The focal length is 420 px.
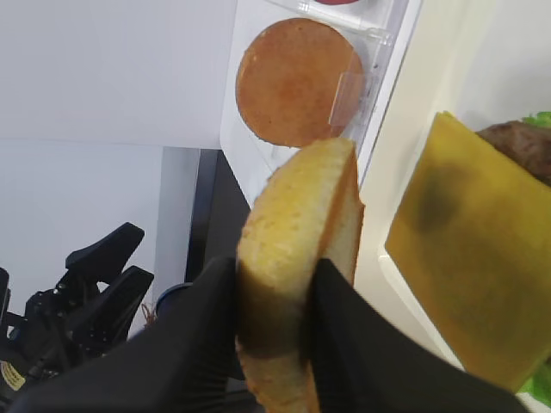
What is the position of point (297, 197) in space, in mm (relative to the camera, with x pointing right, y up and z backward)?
(5, -1, -112)

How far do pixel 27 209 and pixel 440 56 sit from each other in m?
1.399

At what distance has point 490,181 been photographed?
0.154m

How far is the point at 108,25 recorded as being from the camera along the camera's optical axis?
65.1 centimetres

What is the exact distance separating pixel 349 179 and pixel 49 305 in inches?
13.68

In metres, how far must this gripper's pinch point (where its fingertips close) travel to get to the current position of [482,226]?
0.086

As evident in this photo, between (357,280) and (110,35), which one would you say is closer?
(357,280)

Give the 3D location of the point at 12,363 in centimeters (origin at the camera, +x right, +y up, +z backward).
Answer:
(-23.3, -14.9, -37.1)

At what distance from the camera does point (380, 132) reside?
26.5 centimetres

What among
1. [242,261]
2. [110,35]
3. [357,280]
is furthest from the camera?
[110,35]

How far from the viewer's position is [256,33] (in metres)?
0.600

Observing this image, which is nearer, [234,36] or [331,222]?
[331,222]

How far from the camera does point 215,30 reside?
70.6 cm

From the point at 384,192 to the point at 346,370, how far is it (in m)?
0.222

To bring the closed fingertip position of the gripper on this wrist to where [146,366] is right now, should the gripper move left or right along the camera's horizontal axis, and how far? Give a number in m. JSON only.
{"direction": "left", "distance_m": 0.019}

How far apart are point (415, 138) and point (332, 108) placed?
7.1cm

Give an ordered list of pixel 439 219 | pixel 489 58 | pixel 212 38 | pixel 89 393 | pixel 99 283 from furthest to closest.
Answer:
pixel 212 38
pixel 99 283
pixel 489 58
pixel 439 219
pixel 89 393

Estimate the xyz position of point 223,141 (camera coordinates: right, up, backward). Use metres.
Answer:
(-0.100, 0.096, -0.770)

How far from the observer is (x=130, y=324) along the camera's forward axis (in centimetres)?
36.4

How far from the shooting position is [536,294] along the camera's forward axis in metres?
0.136

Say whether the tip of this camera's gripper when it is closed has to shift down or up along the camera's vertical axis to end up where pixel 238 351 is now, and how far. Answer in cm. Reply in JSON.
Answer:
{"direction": "down", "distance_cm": 1.9}

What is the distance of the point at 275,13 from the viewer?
0.526 m

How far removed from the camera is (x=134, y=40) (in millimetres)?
672

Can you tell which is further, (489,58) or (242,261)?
(489,58)

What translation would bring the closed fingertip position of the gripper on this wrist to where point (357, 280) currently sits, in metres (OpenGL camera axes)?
(0.055, -0.034, -0.167)

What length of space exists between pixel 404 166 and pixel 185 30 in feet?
1.764

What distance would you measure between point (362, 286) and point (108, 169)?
1.241 meters
